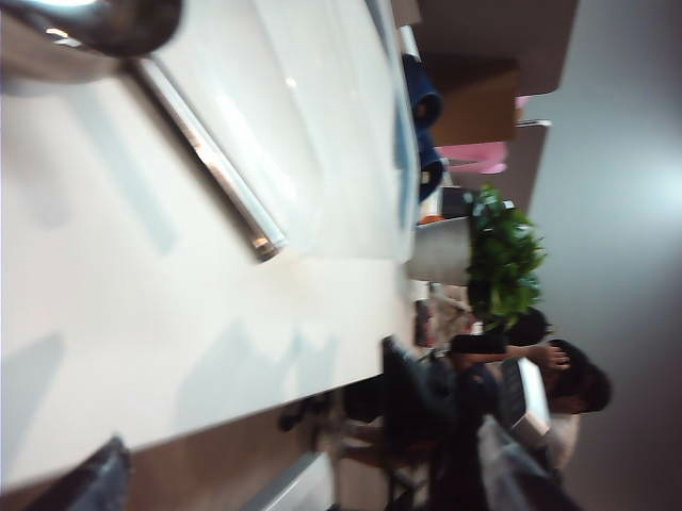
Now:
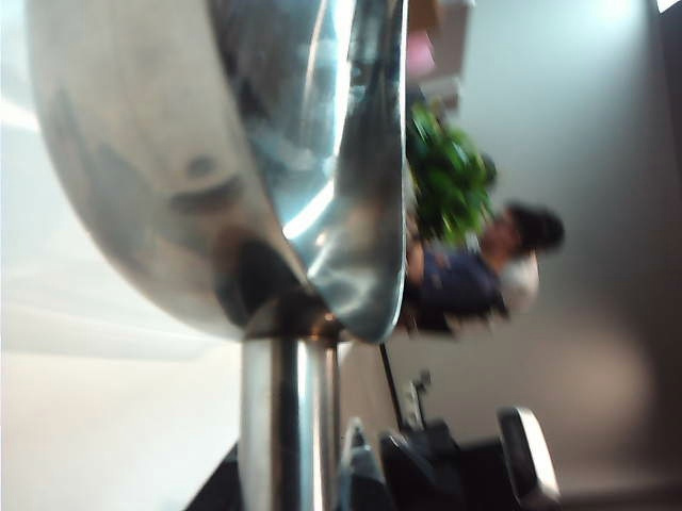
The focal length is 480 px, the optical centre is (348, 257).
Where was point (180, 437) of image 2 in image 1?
[250, 280]
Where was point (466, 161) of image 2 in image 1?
[522, 238]
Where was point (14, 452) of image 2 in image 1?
[165, 165]
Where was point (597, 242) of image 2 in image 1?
[648, 425]
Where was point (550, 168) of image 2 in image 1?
[604, 335]
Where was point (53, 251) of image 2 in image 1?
[224, 78]
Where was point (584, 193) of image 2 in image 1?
[638, 369]
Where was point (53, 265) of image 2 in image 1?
[221, 85]
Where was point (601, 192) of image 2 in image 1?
[657, 372]
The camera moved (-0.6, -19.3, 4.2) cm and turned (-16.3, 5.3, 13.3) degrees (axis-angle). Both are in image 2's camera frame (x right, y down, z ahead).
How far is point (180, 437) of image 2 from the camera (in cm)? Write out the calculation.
Same point in image 1: (250, 280)
Lens distortion: small
Corrected for the turn = (250, 280) rotated by (16.3, -5.3, -13.3) degrees = (192, 170)
Parallax in y = 170 - 437 = -267 px
Pixels from centre = 170 - 257 = -87 px
Depth = (focal length × move down - pixels from centre × move ahead) / parallax = (480 × (-19.3) - (-87) × 4.2) / (-267) = (-9264 - (-365.4)) / (-267) = -8898.6 / (-267) = 33.3 cm
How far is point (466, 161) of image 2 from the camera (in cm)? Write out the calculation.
Same point in image 1: (522, 238)
Lens distortion: small
Corrected for the turn = (522, 238) rotated by (16.3, -5.3, -13.3) degrees = (457, 63)
Parallax in y = 63 - 161 = -98 px
Pixels from centre = 63 - 257 = -194 px
Depth = (focal length × move down - pixels from centre × move ahead) / parallax = (480 × (-19.3) - (-194) × 4.2) / (-98) = (-9264 - (-814.8)) / (-98) = -8449.2 / (-98) = 86.2 cm
